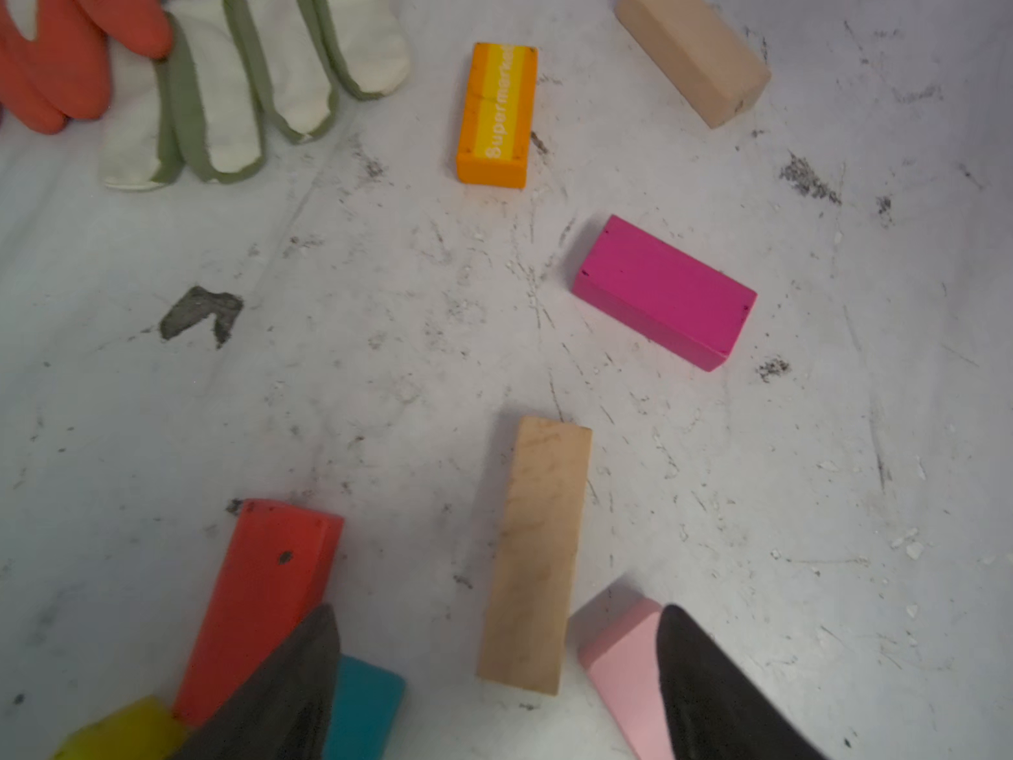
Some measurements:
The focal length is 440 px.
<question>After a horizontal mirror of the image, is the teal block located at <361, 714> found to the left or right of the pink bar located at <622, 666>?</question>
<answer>right</answer>
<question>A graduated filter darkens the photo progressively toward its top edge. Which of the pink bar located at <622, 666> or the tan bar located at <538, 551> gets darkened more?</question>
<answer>the tan bar</answer>
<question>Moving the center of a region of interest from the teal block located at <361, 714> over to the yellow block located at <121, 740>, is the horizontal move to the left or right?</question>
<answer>left</answer>
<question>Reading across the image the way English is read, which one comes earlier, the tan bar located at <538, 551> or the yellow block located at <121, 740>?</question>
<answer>the yellow block</answer>
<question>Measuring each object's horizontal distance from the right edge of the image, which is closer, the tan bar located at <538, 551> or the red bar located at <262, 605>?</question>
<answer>the tan bar</answer>
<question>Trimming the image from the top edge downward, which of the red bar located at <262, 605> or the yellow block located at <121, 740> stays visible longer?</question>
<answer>the yellow block</answer>
